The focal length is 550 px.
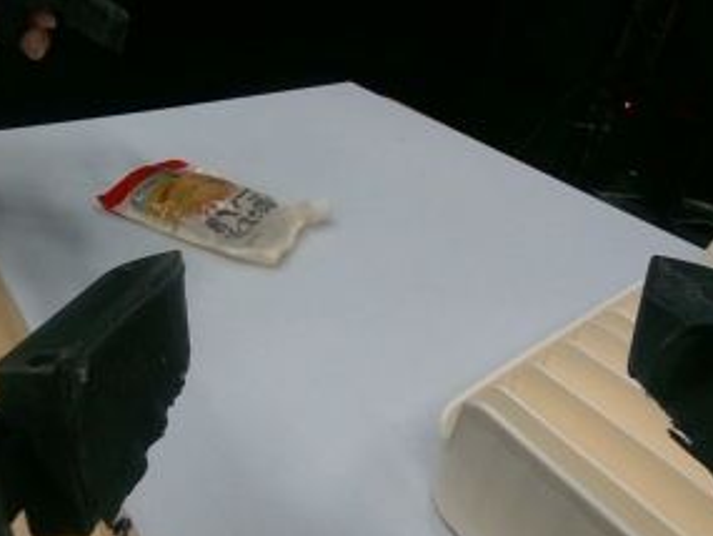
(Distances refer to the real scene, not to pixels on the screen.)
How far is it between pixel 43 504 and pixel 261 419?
0.222 meters

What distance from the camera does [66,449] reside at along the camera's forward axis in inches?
2.50

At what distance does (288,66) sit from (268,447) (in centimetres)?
129.0

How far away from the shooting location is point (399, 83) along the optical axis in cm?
175.9

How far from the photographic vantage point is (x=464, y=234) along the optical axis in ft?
1.526

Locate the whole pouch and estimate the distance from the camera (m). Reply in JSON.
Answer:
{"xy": [211, 211], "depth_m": 0.410}

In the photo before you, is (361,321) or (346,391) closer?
(346,391)

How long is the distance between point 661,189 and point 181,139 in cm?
204.1

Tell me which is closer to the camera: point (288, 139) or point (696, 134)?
point (288, 139)

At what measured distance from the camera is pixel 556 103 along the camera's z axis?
5.171 feet

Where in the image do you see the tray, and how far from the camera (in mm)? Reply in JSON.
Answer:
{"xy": [626, 457], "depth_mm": 220}

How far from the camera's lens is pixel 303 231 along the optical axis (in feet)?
1.435

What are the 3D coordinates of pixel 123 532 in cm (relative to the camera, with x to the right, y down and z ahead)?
(-9.0, 10.2, 21.1)

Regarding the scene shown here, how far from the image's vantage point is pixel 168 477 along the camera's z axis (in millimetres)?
252

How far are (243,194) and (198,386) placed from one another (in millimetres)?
183

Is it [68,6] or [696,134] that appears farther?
[696,134]

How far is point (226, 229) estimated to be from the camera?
0.404m

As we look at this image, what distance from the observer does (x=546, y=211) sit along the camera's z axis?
1.693 feet

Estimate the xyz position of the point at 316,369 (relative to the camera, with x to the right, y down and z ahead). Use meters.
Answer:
(-0.023, 0.059, 0.318)
